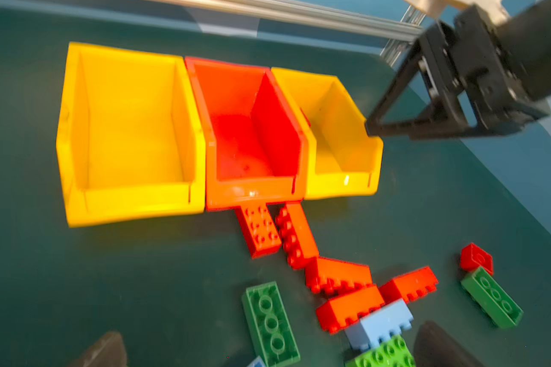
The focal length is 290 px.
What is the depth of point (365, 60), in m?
0.736
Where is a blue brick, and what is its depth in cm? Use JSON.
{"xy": [382, 324], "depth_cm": 27.9}
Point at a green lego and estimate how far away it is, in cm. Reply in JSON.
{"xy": [502, 309], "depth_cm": 35.2}
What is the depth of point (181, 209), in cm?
27.6
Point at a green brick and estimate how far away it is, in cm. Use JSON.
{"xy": [268, 324], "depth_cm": 26.0}
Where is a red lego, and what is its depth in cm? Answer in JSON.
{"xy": [294, 228], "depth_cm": 30.9}
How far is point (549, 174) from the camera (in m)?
0.558
